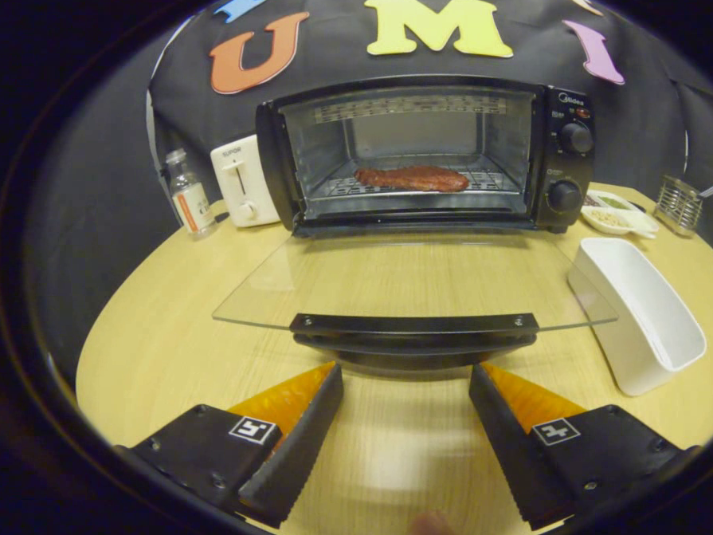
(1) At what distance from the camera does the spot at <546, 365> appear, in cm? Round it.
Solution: 13 cm
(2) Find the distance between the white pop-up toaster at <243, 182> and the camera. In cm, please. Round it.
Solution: 34 cm
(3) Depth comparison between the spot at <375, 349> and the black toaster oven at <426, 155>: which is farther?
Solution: the black toaster oven at <426, 155>
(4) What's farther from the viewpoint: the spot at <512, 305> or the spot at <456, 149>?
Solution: the spot at <456, 149>
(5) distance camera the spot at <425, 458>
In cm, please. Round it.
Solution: 10 cm
